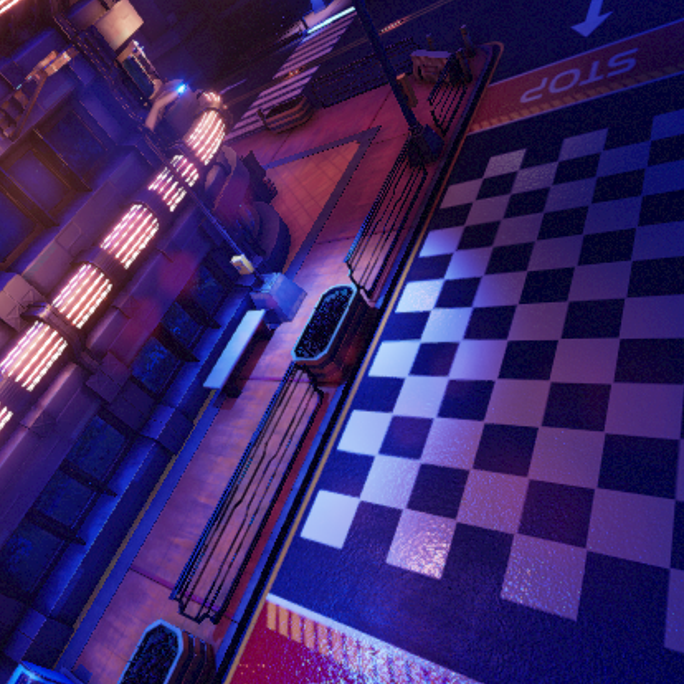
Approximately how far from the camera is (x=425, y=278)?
12737 mm

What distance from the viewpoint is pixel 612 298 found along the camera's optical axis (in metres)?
9.89

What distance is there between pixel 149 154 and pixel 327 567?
9.81 m

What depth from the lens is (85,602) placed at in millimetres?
10770

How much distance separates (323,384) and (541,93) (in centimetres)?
1066

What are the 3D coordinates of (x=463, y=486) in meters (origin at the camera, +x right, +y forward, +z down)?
(1.92, 8.83, 2.35)

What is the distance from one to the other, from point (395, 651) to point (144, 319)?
8564mm

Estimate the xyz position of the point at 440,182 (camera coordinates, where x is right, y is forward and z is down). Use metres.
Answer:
(2.65, 15.11, -4.44)

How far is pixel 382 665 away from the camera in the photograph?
299 inches

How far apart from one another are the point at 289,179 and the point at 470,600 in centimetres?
1643

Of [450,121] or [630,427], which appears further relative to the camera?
[450,121]

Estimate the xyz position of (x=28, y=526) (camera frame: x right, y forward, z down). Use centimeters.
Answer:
(-663, 1051, 388)

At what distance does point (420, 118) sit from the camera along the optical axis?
18.0 m

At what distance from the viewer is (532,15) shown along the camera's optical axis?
19243 millimetres

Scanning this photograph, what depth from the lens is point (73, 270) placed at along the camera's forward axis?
34.4 feet

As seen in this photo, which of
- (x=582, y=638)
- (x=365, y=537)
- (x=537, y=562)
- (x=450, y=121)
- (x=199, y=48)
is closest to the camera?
(x=582, y=638)

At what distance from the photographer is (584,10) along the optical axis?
1756 centimetres

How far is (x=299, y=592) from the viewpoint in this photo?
8.91m

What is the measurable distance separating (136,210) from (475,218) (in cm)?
798

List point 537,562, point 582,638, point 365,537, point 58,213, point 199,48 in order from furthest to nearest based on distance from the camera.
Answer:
point 199,48, point 58,213, point 365,537, point 537,562, point 582,638

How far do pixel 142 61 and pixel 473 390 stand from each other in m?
43.5

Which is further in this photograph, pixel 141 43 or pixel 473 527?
pixel 141 43

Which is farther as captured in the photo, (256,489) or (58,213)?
(58,213)
